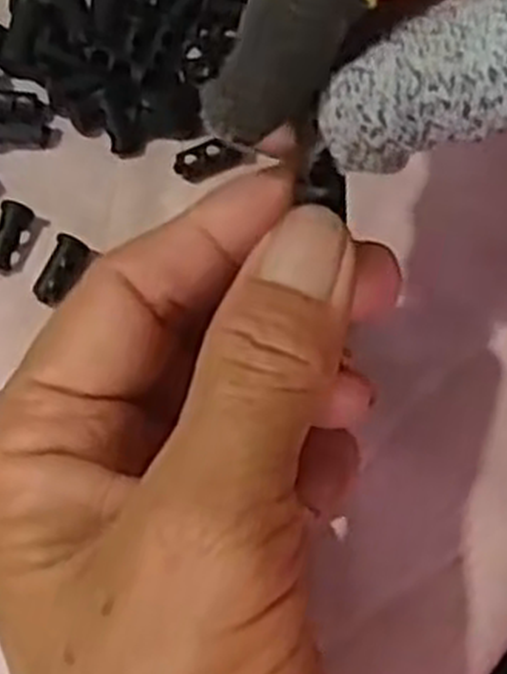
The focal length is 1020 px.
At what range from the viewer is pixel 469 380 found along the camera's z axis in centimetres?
24.3

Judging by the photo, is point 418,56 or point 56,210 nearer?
point 418,56

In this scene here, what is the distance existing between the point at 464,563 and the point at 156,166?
0.397ft

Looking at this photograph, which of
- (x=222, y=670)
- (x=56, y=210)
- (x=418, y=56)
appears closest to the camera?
(x=222, y=670)

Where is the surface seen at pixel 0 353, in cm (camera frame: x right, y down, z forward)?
(-5.9, 0.4, 23.7)

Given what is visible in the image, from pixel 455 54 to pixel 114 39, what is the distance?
118 millimetres

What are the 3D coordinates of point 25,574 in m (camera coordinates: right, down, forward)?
(-0.037, 0.039, 0.163)

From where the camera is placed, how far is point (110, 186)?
255mm

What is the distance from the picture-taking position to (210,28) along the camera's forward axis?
268mm

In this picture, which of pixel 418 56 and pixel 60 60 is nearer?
pixel 418 56

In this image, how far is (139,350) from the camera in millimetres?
185

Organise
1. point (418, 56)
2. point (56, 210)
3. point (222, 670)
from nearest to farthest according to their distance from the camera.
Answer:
1. point (222, 670)
2. point (418, 56)
3. point (56, 210)

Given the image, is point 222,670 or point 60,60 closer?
point 222,670

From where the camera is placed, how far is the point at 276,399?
163 millimetres

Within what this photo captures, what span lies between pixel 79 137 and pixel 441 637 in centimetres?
14.8

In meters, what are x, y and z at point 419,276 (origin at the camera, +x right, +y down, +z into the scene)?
(0.040, -0.014, 0.248)

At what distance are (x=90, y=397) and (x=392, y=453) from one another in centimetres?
8.2

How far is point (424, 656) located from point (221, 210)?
10.7 centimetres

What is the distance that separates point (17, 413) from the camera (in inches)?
6.99

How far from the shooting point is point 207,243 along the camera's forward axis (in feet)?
0.611

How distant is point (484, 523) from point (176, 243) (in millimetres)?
99

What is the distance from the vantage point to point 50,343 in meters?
0.182

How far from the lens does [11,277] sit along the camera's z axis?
243 millimetres
